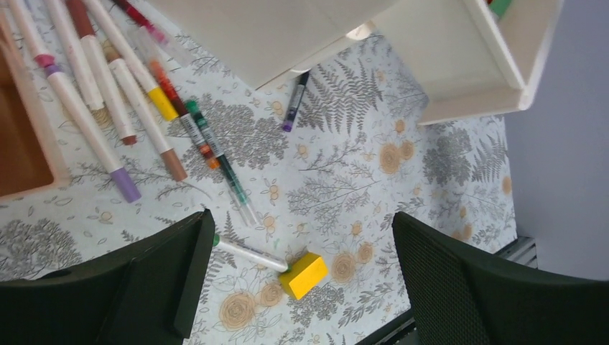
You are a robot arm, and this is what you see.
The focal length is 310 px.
gap fingertips the green-tipped pen seen at column 248, row 251 (centimeters): 19
fingertip plane to the yellow block seen at column 303, row 275 (centimeters): 5
